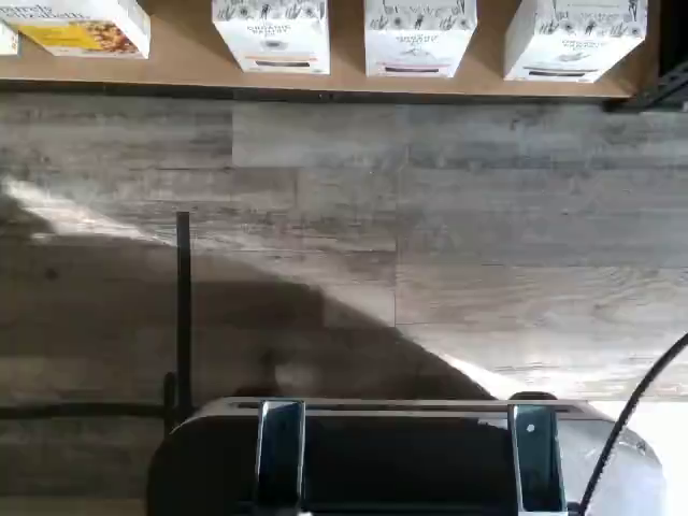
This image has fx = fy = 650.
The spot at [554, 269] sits 0.955 meters from the camera.
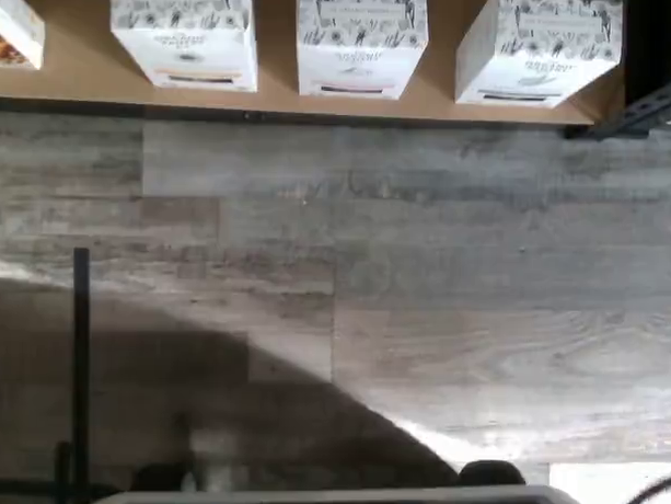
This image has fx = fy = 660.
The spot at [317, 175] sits 0.858 meters from the camera.
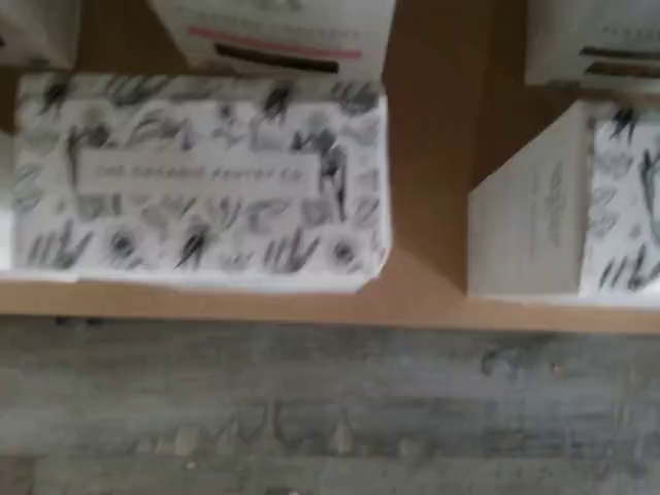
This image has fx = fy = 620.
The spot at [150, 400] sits 0.443 meters from the camera.
